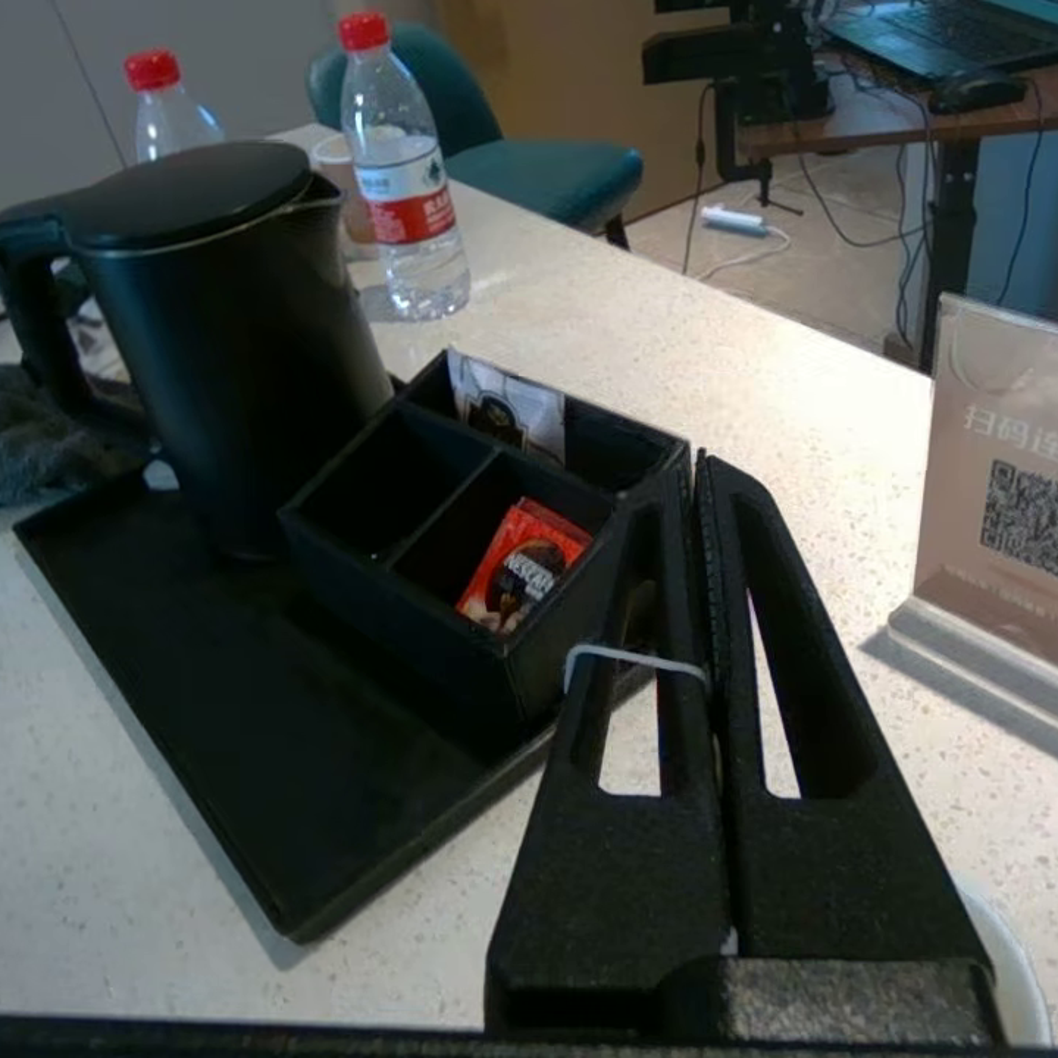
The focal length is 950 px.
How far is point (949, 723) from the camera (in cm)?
39.4
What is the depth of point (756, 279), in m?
2.45
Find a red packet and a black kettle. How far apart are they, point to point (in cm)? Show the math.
Red packet: at (537, 545), depth ≈ 43.4 cm
Black kettle: at (197, 237), depth ≈ 43.2 cm
Gap in the image plane ≈ 21.0 cm
Depth gap = 43.4 - 43.2 = 0.2 cm
Total distance = √(gap in the image plane² + depth gap²) = √(21.0² + 0.2²) = 21.0 cm
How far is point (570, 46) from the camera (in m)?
2.49
